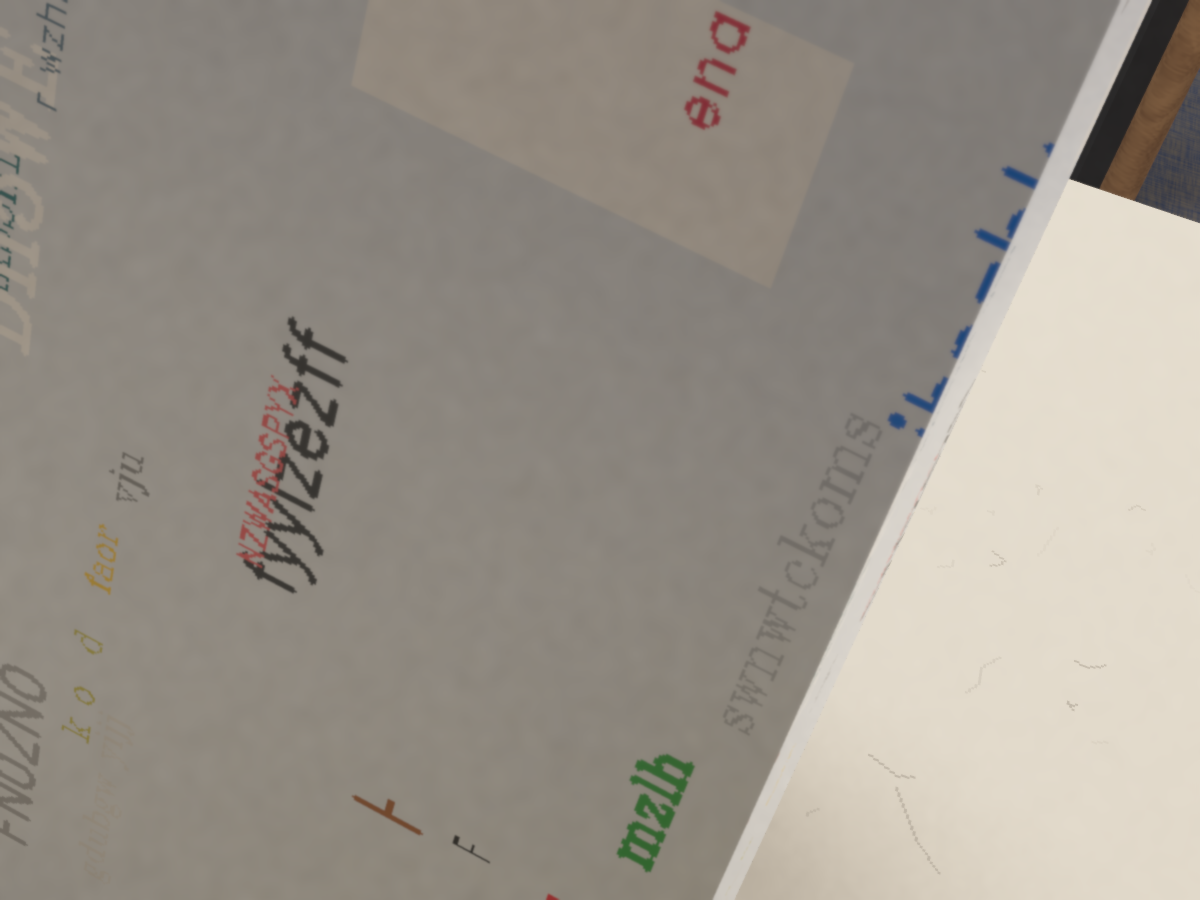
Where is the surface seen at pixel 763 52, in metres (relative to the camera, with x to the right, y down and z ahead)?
(0.016, -0.039, 0.231)

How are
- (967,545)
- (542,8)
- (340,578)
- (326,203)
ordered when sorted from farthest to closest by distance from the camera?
1. (967,545)
2. (340,578)
3. (326,203)
4. (542,8)

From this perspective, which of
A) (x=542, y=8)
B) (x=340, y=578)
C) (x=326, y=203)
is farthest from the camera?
(x=340, y=578)

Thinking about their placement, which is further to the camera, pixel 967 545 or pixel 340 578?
pixel 967 545

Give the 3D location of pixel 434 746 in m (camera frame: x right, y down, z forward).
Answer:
(-0.022, 0.039, 0.309)

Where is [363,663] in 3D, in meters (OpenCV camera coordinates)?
(-0.031, 0.028, 0.306)

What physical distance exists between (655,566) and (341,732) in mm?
63

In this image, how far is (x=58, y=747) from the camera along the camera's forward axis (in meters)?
0.345

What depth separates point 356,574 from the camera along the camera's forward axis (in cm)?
29.7

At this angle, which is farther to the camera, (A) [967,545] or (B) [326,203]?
(A) [967,545]

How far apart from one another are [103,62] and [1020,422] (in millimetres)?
331

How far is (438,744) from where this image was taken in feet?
1.013

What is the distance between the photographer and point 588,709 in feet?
0.962

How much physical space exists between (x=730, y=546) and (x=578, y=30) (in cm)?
6.3

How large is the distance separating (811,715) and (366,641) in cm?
6.2

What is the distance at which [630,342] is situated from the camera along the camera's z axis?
25.8 centimetres

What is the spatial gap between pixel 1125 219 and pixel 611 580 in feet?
1.268

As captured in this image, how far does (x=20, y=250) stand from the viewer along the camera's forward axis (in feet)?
0.952

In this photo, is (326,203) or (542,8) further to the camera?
(326,203)

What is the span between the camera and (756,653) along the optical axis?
0.276 metres

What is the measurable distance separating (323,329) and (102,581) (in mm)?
64

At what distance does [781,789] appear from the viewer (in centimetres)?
34.7

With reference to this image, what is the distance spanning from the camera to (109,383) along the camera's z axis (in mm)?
297
